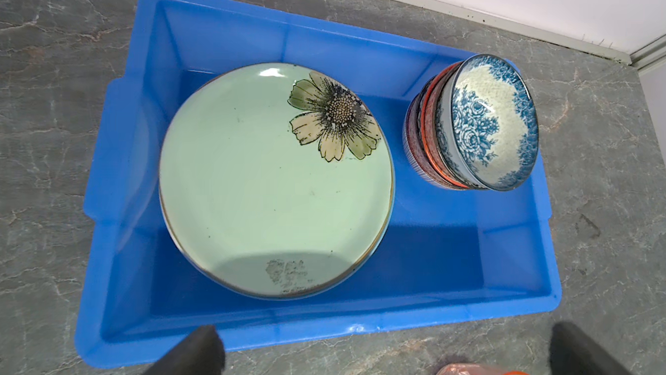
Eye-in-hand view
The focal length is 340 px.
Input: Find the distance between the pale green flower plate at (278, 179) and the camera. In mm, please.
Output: The depth is 309 millimeters.
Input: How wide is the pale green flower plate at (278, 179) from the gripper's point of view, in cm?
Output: About 19.9 centimeters, judging by the image.
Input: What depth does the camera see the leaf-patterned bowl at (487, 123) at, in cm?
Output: Somewhere near 35.8 centimeters.
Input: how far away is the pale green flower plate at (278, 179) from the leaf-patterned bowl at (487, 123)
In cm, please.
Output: That's roughly 21.9 centimeters.
